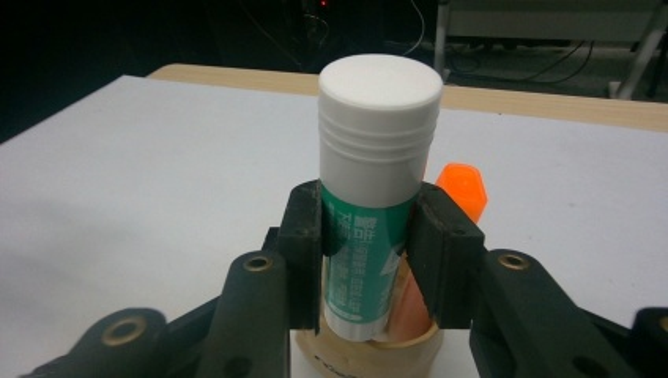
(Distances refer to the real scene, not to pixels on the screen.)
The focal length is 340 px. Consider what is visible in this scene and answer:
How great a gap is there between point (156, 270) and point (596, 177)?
14.37 inches

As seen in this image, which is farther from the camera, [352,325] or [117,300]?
[117,300]

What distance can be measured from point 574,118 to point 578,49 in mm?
1550

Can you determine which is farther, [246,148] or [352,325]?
[246,148]

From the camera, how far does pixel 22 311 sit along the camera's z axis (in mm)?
258

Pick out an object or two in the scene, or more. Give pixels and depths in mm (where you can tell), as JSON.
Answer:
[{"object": "holder", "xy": [371, 350], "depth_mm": 128}, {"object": "orange marker", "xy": [462, 189], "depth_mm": 119}, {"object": "green-and-white glue stick", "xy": [377, 158]}]

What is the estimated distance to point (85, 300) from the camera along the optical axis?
0.848 ft

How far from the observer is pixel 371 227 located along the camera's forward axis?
8.5cm

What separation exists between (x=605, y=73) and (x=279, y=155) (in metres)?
1.635

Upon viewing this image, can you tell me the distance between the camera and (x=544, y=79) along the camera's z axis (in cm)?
143.7

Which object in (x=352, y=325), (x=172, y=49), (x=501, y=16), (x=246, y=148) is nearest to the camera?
(x=352, y=325)

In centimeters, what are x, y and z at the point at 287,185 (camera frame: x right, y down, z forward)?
(-4.3, -0.4, 32.5)

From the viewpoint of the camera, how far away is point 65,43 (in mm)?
1078

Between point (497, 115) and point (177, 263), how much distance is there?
33.7 centimetres

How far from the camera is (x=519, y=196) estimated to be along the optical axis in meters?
0.276

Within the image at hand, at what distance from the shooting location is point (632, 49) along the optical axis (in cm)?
146.8

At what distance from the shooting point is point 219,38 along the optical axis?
4.615ft

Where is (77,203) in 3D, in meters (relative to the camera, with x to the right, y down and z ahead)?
(-0.258, 0.015, 0.344)
